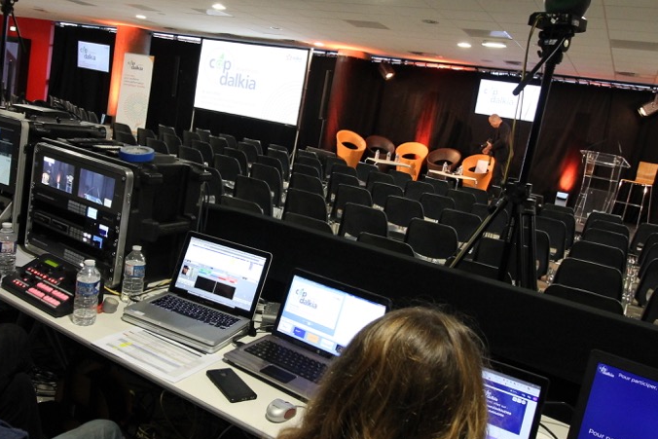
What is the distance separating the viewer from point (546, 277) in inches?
213

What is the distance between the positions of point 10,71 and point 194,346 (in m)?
15.0

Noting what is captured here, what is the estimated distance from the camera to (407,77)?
13.8m

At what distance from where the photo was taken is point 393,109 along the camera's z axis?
45.9ft

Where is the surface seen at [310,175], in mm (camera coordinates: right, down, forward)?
(-257, -541, 7019)

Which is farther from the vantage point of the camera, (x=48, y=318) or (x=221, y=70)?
(x=221, y=70)

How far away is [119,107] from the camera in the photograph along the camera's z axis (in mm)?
12532

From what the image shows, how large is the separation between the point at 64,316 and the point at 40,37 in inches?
696

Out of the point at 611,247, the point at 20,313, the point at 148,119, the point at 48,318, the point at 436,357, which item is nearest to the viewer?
the point at 436,357

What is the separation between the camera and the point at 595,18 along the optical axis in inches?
238

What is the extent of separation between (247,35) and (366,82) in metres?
3.02

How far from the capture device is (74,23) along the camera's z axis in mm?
16098

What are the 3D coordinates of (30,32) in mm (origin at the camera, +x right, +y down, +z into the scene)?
(-9265, -5805, 16788)

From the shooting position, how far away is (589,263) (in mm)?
3879

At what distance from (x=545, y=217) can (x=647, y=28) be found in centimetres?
220

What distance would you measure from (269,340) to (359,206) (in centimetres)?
304

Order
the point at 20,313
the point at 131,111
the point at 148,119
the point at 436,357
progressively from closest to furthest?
1. the point at 436,357
2. the point at 20,313
3. the point at 131,111
4. the point at 148,119

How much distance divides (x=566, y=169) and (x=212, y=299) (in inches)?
478

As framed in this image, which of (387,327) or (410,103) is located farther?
(410,103)

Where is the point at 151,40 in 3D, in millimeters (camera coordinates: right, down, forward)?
(-4928, -4949, 15292)

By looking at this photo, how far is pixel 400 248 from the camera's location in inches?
145

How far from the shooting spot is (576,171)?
42.6 ft

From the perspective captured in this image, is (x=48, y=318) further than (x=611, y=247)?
No
